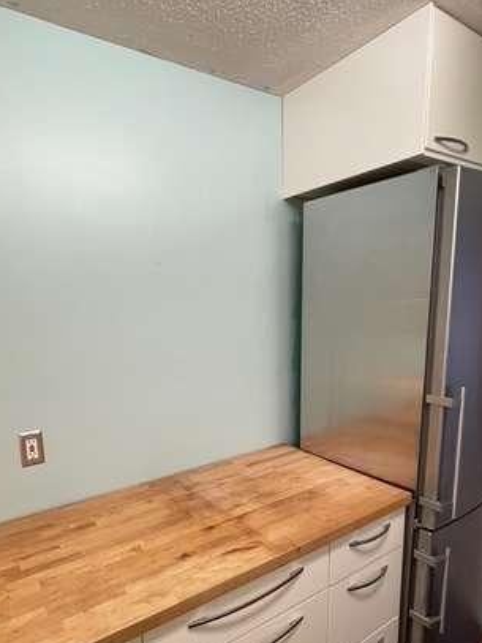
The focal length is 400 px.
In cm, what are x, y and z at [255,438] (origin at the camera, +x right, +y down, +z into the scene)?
(6, 52, 169)

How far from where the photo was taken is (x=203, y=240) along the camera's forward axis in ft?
5.04

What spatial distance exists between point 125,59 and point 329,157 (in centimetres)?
75

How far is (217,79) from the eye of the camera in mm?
1591

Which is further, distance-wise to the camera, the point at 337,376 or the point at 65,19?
the point at 337,376

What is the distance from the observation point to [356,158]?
1473 mm

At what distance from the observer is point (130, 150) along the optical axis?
54.3 inches

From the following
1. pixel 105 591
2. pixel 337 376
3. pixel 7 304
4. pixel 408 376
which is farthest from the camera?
pixel 337 376

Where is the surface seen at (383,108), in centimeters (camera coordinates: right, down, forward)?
(43, -64, 139)

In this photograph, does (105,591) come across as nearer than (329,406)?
Yes

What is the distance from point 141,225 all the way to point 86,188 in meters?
0.20

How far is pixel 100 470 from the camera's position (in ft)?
4.18

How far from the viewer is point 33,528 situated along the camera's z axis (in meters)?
1.06

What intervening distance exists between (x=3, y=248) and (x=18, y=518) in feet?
2.64

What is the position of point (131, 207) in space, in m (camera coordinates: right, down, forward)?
(-0.37, -0.36, 1.37)

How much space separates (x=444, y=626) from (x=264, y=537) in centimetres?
86

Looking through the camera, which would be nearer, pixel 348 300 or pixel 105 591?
pixel 105 591

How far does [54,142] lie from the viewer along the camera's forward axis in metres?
1.23

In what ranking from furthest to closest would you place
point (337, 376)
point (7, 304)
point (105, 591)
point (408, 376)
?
point (337, 376) > point (408, 376) > point (7, 304) > point (105, 591)

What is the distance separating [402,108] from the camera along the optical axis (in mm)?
1337

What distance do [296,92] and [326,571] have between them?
170cm

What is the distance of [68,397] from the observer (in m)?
1.22

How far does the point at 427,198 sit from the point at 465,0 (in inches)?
20.9
